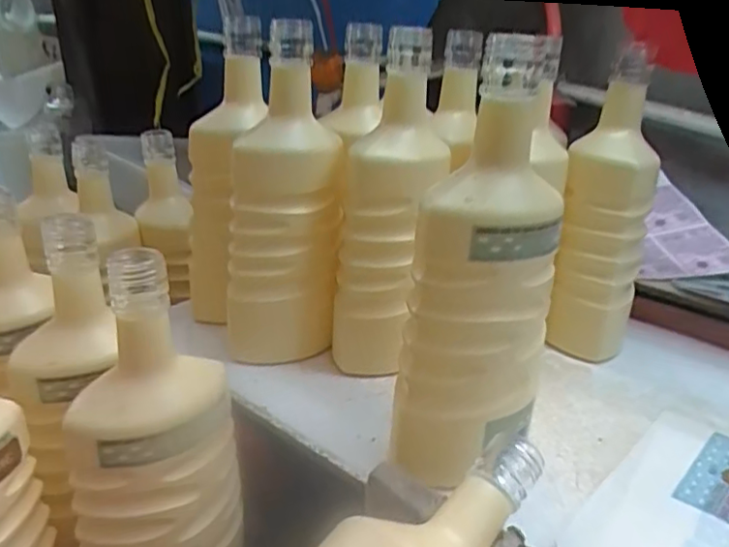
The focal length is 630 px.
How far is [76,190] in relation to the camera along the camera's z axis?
0.59 metres

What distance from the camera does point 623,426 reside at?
44.5 cm

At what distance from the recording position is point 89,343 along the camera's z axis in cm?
40.3

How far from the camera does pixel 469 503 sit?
31.2 cm

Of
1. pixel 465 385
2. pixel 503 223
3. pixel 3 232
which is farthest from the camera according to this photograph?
pixel 3 232

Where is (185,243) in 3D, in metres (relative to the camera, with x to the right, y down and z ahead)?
(-0.168, -0.028, 0.589)

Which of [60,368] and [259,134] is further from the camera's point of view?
[259,134]

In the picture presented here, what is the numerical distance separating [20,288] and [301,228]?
199 mm

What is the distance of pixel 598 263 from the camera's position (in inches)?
18.92

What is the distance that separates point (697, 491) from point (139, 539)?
1.105 feet

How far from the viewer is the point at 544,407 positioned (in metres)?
0.46

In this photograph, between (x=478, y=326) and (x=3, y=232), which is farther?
(x=3, y=232)

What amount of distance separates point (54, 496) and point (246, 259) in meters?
0.21

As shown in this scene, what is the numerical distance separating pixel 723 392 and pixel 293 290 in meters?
0.34

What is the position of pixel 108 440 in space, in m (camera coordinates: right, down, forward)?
(-0.139, 0.090, 0.340)

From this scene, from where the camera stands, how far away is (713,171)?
77.6 cm

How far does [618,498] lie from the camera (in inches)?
14.79

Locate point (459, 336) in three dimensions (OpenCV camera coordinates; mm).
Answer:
(51, 34, 336)

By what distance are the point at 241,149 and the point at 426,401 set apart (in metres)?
0.21

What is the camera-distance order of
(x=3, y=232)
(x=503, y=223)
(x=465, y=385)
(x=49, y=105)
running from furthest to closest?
(x=49, y=105) → (x=3, y=232) → (x=465, y=385) → (x=503, y=223)

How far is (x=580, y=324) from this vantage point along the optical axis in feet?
1.64

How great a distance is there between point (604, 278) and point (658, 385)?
96 millimetres

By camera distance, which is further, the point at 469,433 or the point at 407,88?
the point at 407,88
